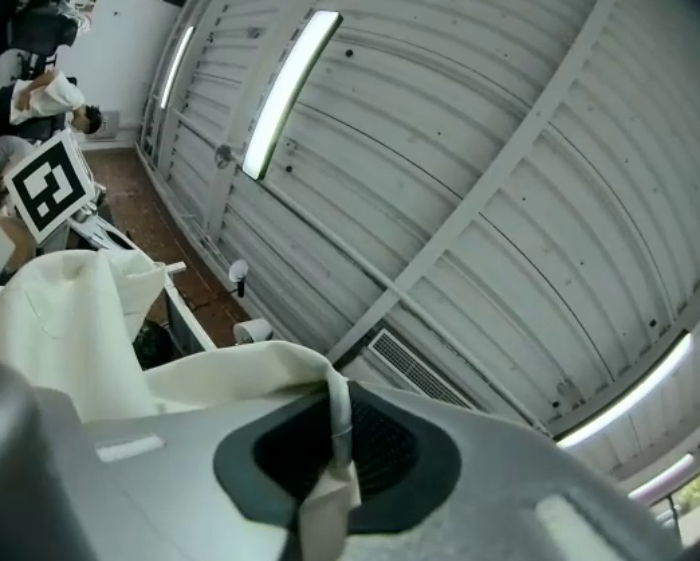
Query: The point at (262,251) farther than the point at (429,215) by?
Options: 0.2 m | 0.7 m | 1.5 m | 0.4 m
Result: 0.7 m
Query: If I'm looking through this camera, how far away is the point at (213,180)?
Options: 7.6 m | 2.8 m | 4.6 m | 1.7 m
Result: 1.7 m
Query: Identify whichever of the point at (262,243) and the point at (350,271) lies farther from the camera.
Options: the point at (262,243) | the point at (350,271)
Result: the point at (262,243)
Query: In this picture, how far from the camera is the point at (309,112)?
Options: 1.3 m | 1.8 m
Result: 1.3 m
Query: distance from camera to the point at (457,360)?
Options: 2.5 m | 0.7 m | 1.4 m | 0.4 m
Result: 1.4 m
